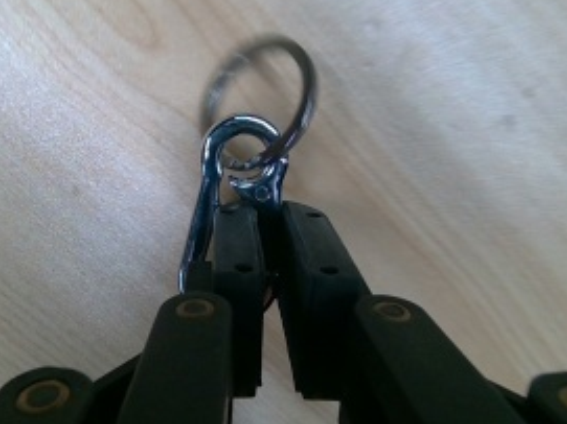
> From this vantage point, how far off is pixel (x=224, y=30)?
(A) 17 cm (B) 10 cm
B
> From this vantage point, how far off is pixel (x=34, y=13)?
(A) 15 cm (B) 10 cm
B
> From this vantage point, how far off is pixel (x=247, y=24)?
(A) 10 cm (B) 15 cm (C) 21 cm
A
> From this vantage point, how far off is pixel (x=243, y=255)?
(A) 8 cm (B) 15 cm (C) 22 cm (D) 11 cm
A
> From this vantage point, how far off is pixel (x=13, y=57)?
(A) 15 cm (B) 10 cm
B
> From this vantage point, how far off is pixel (x=321, y=379)?
(A) 11 cm (B) 8 cm (C) 5 cm (D) 17 cm
B
> If I'm looking through this camera, how far away is pixel (x=222, y=15)?
(A) 10 cm (B) 6 cm
A
